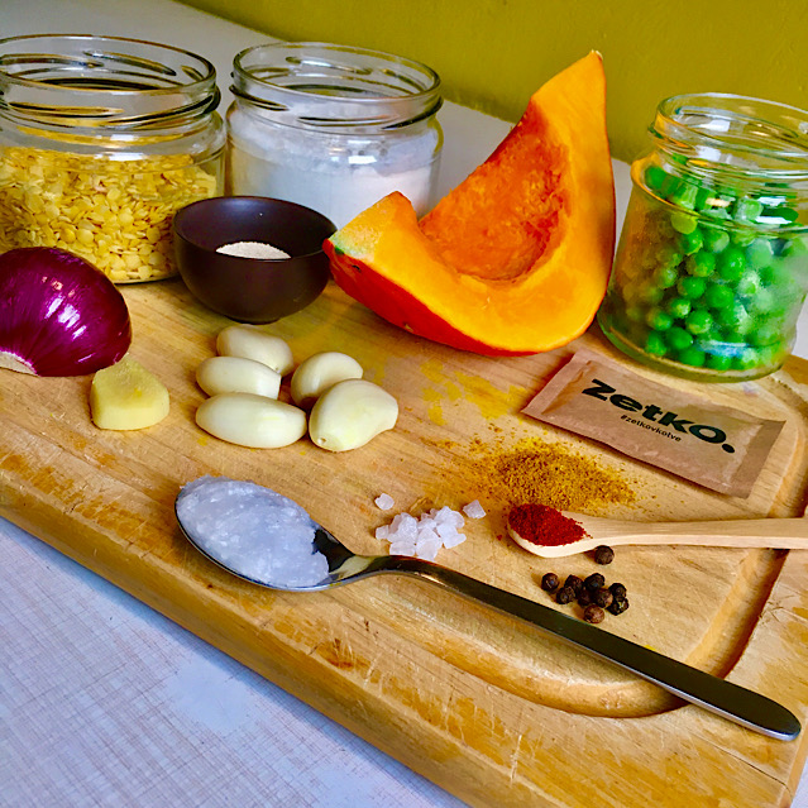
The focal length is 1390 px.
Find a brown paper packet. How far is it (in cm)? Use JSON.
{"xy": [656, 424], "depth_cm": 49.5}
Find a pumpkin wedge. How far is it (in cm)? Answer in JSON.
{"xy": [500, 234], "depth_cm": 55.8}
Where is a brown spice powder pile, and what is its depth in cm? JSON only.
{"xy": [548, 477], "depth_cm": 46.5}
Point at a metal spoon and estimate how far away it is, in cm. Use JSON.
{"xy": [557, 626], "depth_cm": 39.8}
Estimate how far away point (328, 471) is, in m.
0.46
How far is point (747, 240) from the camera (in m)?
0.49
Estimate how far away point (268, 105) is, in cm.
53.6
